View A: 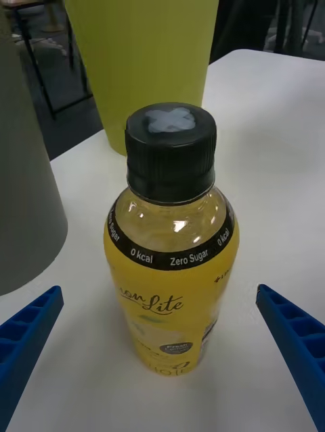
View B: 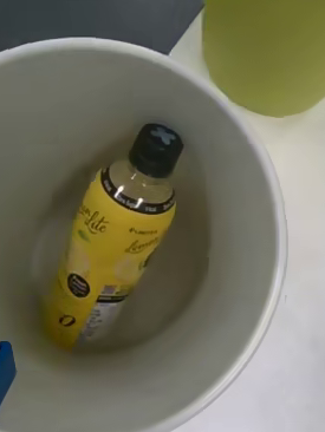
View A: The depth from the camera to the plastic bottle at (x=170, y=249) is 4 inches.
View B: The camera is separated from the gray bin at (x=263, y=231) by 10 inches.
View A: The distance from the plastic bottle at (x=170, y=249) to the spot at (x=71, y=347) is 7 inches.
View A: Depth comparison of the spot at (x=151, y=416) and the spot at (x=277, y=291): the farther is the spot at (x=277, y=291).
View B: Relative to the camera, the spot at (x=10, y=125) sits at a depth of 12 inches.
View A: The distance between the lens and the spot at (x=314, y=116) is 20 inches.
